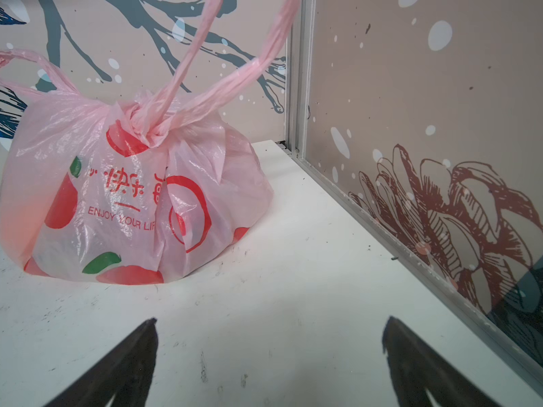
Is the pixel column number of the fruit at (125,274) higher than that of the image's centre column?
no
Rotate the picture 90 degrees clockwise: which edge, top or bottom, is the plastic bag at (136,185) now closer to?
top
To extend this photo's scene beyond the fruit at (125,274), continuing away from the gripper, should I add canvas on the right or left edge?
left
